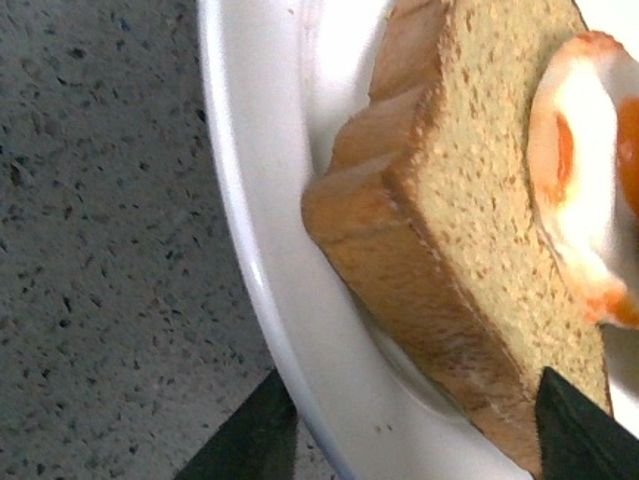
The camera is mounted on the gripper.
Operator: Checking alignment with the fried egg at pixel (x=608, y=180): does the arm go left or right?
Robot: Right, that's it.
